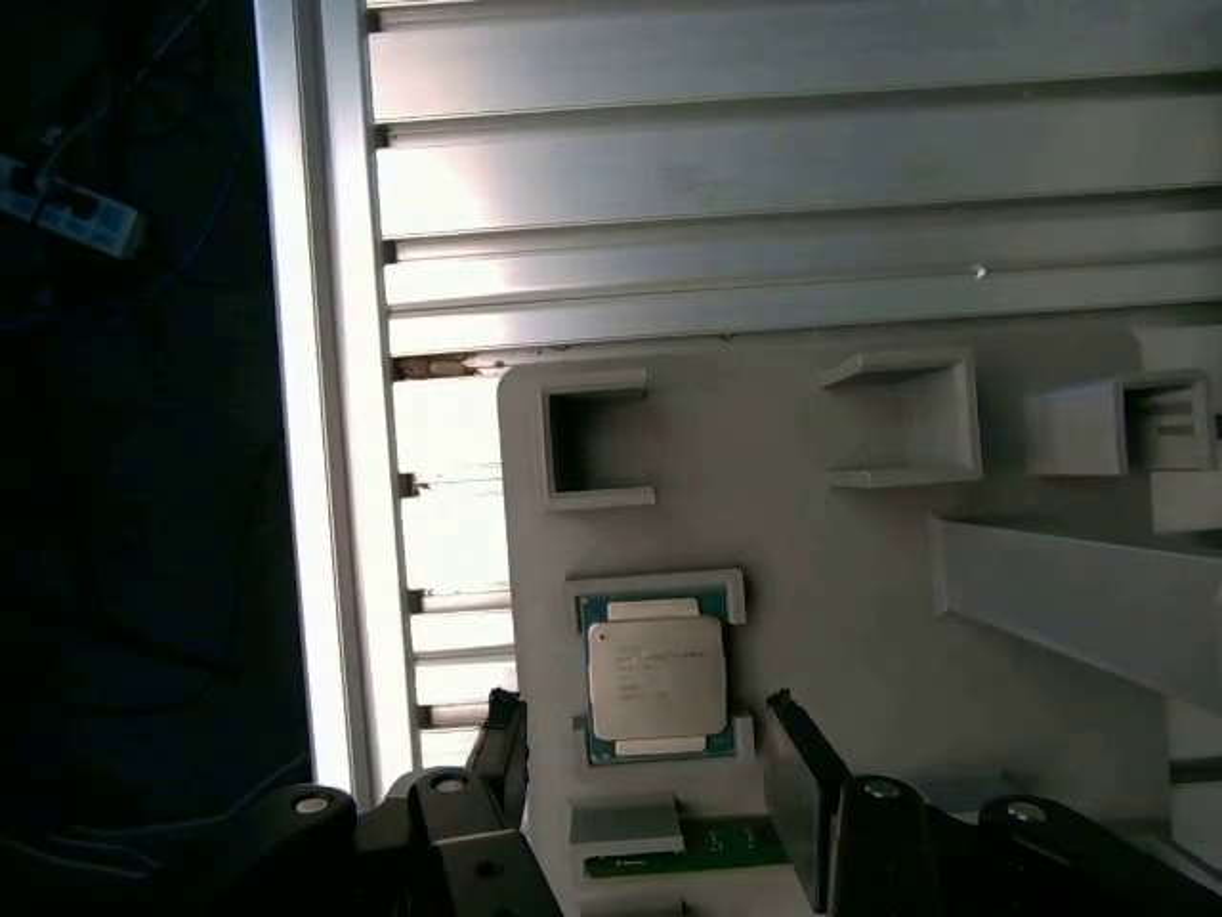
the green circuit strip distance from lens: 0.238 m
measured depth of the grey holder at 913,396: 0.243 m
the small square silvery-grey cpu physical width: 0.042 m
